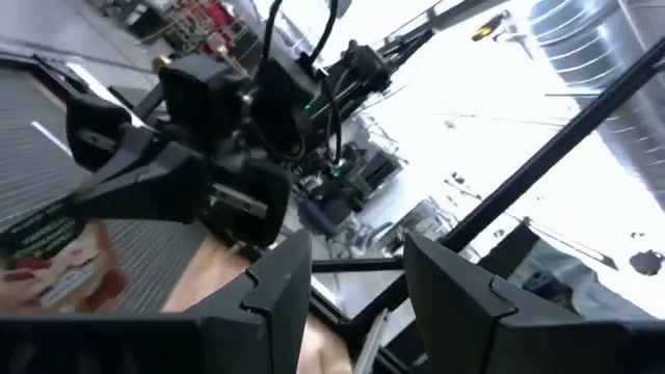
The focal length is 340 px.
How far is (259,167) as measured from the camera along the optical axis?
0.806ft

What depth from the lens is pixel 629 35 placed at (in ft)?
7.09

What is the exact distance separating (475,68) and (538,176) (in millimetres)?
3574

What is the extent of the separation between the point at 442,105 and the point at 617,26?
196.4 centimetres

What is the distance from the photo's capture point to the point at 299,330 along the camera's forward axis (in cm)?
8.5

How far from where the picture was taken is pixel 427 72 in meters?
3.98

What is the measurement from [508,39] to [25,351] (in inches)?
148.69

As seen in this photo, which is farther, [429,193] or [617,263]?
[429,193]

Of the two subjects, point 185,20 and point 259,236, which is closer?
point 259,236

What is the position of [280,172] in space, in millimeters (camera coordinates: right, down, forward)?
(-40, -12, 244)

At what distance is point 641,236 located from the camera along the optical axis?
9.180 ft

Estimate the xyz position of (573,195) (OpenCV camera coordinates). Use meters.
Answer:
(2.246, 0.055, 3.149)

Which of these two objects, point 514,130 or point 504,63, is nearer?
point 504,63

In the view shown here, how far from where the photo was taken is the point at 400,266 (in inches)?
26.35

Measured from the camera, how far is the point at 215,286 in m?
0.48

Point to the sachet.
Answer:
(52, 255)

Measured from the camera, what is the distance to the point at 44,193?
1.150ft

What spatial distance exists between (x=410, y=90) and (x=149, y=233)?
13.161 ft
